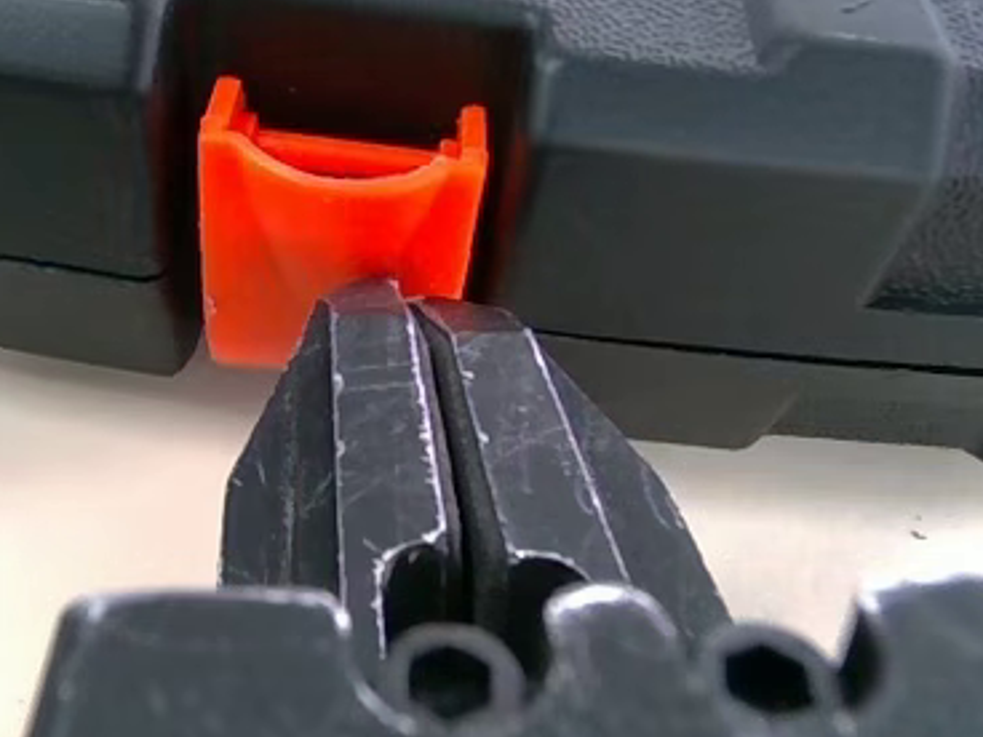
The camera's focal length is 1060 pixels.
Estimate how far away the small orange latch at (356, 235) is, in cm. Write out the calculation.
Real size ~ 2.5 cm
Opposite edges: (198, 217), (471, 249)
Apparent size = sqrt((471 - 198)**2 + (249 - 217)**2) = 275 px
Distance from the camera = focal length * real size / apparent size = 1060 * 2.5 / 275 = 9.6 cm
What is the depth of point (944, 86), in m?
0.096
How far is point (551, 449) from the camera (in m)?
0.068
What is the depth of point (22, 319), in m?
0.132
